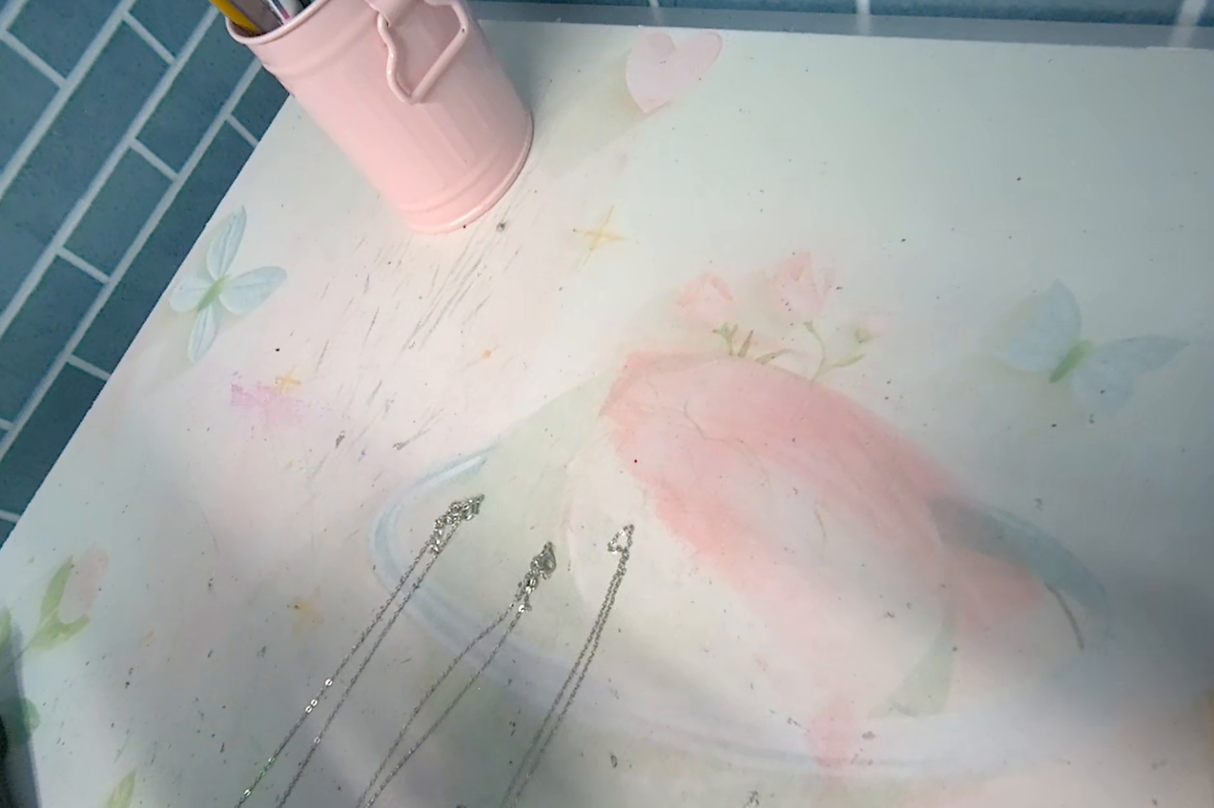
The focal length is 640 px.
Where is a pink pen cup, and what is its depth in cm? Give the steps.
Location: (386, 63)
Opposite edges: (335, 141), (475, 20)
Apparent size = √((475 − 335)² + (141 − 20)²) = 185 px
Physical size ≈ 8.2 cm
Depth = focal length × physical size / apparent size = 640 × 8.2 / 185 = 28.4 cm
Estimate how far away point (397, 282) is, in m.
0.362
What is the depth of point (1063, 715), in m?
0.181
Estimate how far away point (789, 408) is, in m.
0.243
